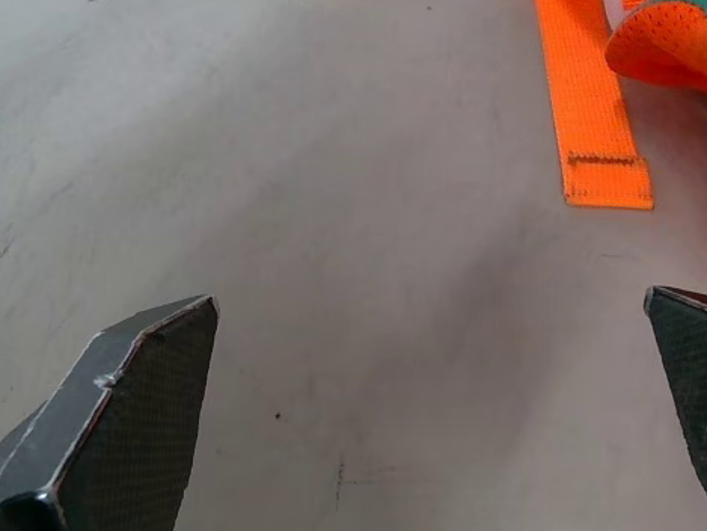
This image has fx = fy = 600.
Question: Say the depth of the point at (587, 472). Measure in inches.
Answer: approx. 4.8in

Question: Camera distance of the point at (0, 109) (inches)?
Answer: approx. 6.3in

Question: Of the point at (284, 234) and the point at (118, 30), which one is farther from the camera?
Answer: the point at (118, 30)

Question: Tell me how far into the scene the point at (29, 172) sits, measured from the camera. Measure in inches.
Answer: approx. 6.0in

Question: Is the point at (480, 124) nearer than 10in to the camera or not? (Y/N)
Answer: Y

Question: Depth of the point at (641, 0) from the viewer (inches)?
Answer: approx. 6.1in

